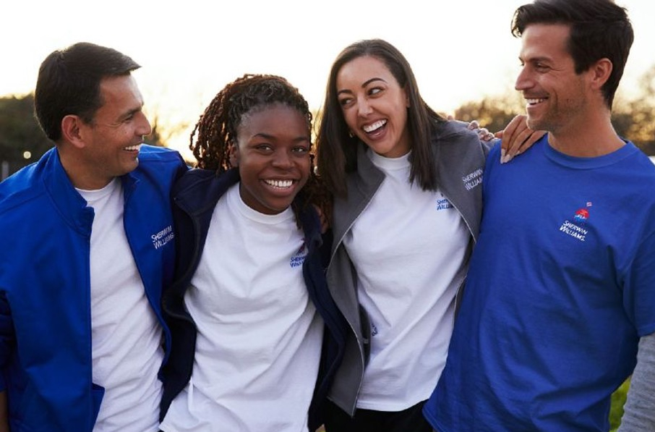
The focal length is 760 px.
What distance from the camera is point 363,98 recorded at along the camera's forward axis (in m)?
3.58

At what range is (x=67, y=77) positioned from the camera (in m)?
3.20

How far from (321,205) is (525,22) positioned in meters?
1.25

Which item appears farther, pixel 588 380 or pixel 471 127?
pixel 471 127

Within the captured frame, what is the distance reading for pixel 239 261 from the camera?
135 inches

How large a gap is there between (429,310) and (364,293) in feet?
1.08

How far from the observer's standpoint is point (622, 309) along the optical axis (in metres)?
3.05

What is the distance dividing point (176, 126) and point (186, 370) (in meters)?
25.4

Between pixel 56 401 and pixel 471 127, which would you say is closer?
pixel 56 401

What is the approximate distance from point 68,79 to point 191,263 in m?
0.96

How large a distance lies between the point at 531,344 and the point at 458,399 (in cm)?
45

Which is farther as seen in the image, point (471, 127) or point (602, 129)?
point (471, 127)

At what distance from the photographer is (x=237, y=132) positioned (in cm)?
354

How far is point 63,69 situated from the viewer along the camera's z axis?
3205mm

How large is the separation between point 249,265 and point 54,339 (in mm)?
876

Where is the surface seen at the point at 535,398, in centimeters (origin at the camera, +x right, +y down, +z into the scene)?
(87, 76, 316)

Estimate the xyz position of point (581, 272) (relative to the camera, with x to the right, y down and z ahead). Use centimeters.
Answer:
(102, 23, 305)

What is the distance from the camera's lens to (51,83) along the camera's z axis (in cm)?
322

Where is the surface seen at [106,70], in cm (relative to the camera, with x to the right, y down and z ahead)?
(-94, -62, 322)

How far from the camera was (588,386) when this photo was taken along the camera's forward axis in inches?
124

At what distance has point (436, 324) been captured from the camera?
3.54 metres
